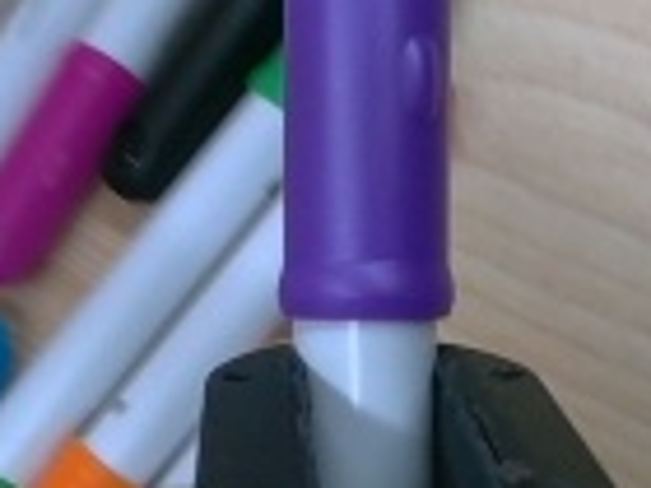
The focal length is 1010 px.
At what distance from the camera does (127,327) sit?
173 millimetres

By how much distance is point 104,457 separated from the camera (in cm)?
16.5

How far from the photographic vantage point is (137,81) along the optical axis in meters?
0.18

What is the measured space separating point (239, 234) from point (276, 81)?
1.06 inches

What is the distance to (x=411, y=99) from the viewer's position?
3.84 inches

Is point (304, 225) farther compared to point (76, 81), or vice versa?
point (76, 81)

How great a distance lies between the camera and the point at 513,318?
0.582ft

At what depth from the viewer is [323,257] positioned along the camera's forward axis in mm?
96

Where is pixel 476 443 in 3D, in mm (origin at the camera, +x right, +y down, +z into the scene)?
(12, 17, 83)

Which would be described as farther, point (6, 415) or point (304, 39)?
point (6, 415)

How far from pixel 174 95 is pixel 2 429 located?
0.07 meters

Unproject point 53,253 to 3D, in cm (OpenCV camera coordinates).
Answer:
(-5.2, 0.2, 19.1)

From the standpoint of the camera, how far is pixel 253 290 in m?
0.17

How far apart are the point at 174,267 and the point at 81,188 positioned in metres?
0.03

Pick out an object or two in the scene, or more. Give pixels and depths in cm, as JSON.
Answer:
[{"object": "purple cap", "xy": [365, 81], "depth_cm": 9.7}]

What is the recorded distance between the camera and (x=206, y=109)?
0.593ft
